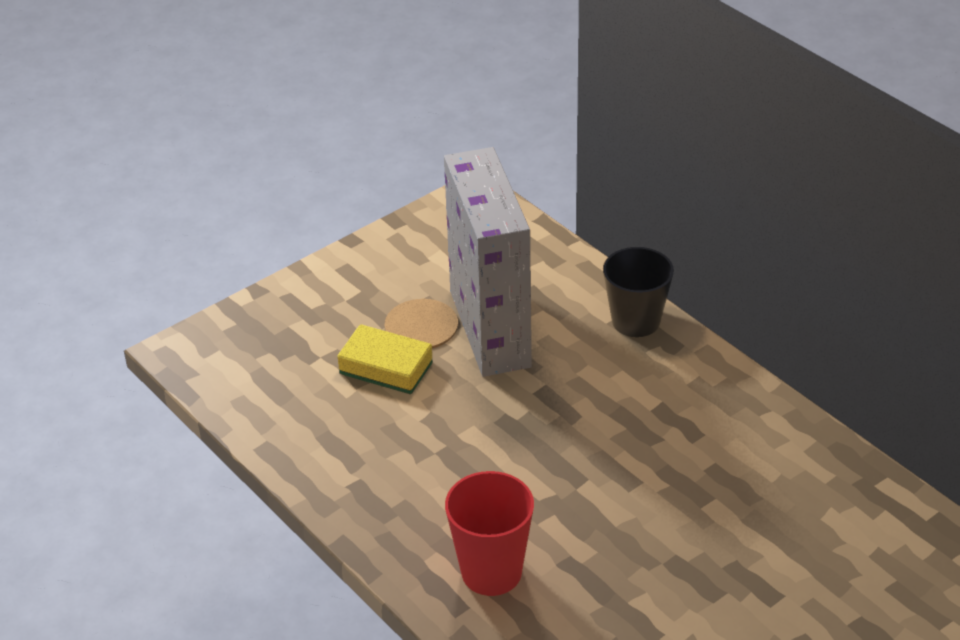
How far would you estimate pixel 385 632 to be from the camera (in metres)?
2.644

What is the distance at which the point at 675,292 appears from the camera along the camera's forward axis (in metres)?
2.438

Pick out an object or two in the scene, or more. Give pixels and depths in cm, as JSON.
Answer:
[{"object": "cup", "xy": [637, 289], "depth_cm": 211.1}, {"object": "coaster", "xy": [423, 321], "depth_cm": 210.9}]

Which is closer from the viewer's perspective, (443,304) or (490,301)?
(490,301)

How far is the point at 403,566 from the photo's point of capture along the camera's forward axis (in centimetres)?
183.5

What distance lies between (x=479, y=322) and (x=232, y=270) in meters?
1.361

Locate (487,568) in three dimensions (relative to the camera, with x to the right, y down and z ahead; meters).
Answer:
(0.007, 0.243, 1.766)

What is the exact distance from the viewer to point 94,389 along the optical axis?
3.047 metres

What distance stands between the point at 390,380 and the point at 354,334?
0.250 ft

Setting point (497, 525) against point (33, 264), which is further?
point (33, 264)

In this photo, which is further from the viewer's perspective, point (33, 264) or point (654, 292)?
point (33, 264)

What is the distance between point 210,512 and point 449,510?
3.745 ft

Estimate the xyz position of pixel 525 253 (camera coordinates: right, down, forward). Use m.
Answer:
(0.049, -0.071, 1.937)

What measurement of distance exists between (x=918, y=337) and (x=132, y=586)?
4.168 ft

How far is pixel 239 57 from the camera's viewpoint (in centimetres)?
379.8

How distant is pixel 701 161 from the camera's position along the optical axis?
2263 mm

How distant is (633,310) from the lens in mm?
2049

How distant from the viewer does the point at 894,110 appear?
6.409ft
